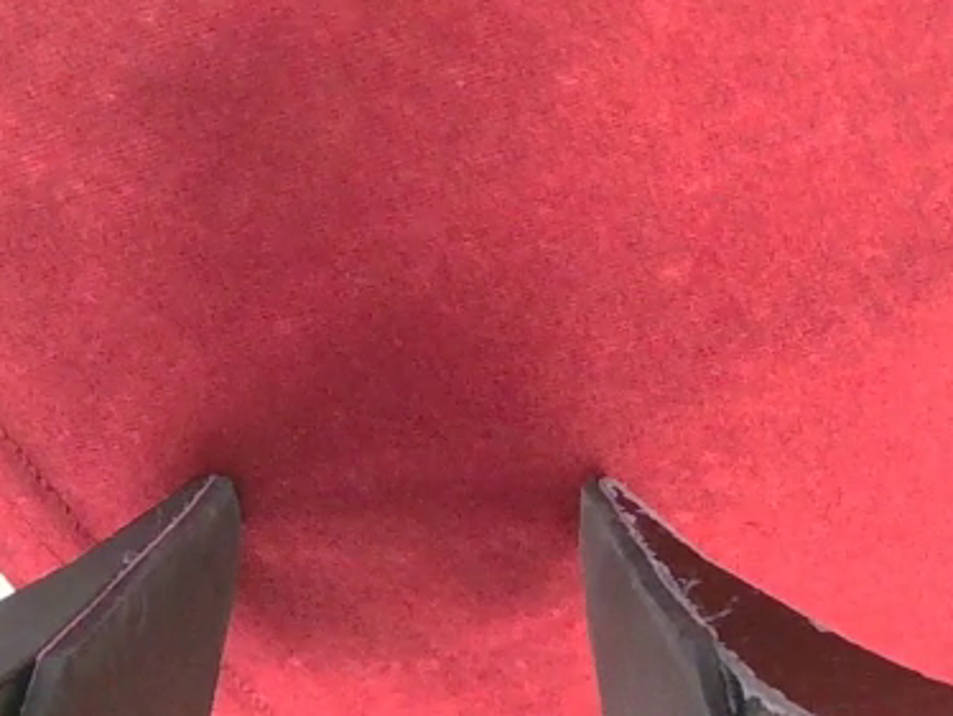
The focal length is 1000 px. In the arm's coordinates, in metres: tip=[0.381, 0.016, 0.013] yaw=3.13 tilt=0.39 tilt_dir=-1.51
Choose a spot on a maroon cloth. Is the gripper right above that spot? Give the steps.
Maroon cloth: pixel (419, 121)
Where the gripper would land: (405, 488)
Error right in the picture ≈ 0.001 m
Error up in the picture ≈ 0.056 m
Picture right, in the arm's axes = (cos(yaw), sin(yaw)) = (cos(3.13), sin(3.13)) = (-1.000, 0.012)
Picture up, in the arm's axes = (-sin(yaw), cos(yaw)) = (-0.012, -1.000)
Move = error right * picture right + error up * picture up = 0.001 * (-1.000, 0.012) + 0.056 * (-0.012, -1.000) = (-0.002, -0.056) m
New position = tip + move = (0.381, 0.016) + (-0.002, -0.056) = (0.379, -0.040) m
Length of the move = sqrt((-0.002)^2 + (-0.056)^2) = 0.056 m
Lined up (within 0.02 m)? 0.056 >= 0.02, so no
